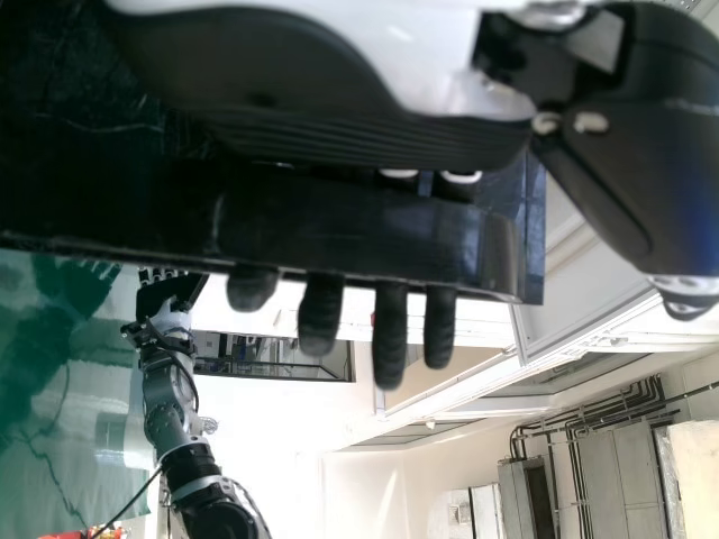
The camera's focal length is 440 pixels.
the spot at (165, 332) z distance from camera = 0.47 m
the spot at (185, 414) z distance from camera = 0.42 m
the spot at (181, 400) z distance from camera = 0.42 m
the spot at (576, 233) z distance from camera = 0.80 m
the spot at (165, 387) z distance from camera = 0.43 m
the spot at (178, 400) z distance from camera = 0.42 m
